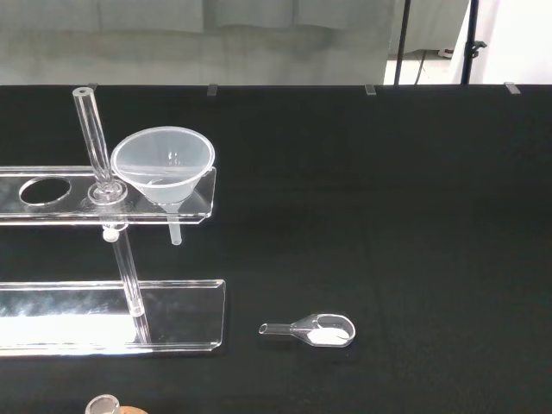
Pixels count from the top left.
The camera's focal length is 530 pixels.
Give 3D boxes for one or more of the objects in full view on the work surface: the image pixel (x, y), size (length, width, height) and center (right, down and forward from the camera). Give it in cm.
- clear plastic scoop: [330, 330]; [10.6, 2.8, 1.9]; [3.5, 14.0, 58.9] cm

